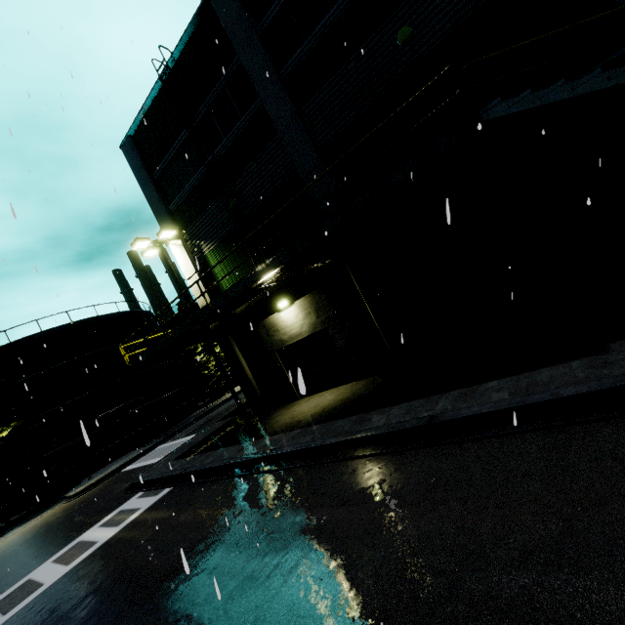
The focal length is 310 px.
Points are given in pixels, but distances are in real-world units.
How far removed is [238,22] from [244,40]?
0.60 metres

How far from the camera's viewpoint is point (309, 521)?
5512 mm

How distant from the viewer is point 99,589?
6.86 meters

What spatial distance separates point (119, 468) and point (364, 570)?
903 inches

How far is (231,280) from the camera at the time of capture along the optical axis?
14180 mm

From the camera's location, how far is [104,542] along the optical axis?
949 cm

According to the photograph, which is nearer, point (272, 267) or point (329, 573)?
point (329, 573)

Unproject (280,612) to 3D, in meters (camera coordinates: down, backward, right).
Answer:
(3.83, -3.99, -0.41)

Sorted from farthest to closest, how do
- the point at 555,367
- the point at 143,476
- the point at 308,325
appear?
the point at 143,476 → the point at 308,325 → the point at 555,367

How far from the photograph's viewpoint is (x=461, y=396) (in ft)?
21.7

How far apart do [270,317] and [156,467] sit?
921 cm

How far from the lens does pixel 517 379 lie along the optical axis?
6188 millimetres

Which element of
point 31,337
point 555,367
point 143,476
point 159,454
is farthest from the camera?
point 31,337

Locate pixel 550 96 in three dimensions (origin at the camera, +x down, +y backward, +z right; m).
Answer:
(-3.81, -5.51, 4.19)

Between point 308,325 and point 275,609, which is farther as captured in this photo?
point 308,325

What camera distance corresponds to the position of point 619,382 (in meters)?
4.58

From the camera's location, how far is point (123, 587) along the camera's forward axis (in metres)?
6.45

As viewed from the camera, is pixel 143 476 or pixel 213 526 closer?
pixel 213 526

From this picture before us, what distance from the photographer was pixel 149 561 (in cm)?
697

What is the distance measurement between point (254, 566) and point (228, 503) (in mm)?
3103

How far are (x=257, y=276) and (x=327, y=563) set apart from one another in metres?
7.12

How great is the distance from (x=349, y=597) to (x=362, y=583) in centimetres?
22

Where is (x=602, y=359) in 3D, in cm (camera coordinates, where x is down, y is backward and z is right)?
(82, -540, 501)
